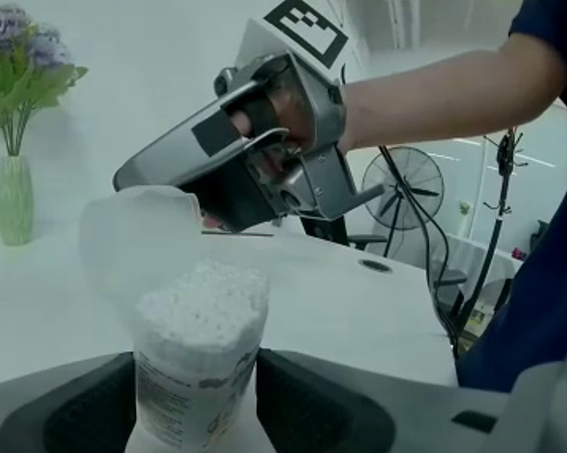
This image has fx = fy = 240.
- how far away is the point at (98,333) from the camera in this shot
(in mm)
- 132 mm
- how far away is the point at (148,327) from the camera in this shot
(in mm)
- 60 mm
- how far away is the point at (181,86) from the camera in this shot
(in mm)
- 551 mm
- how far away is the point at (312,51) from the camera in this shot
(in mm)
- 137 mm
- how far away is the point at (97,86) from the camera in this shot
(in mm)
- 349 mm
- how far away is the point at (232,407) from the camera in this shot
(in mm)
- 78 mm
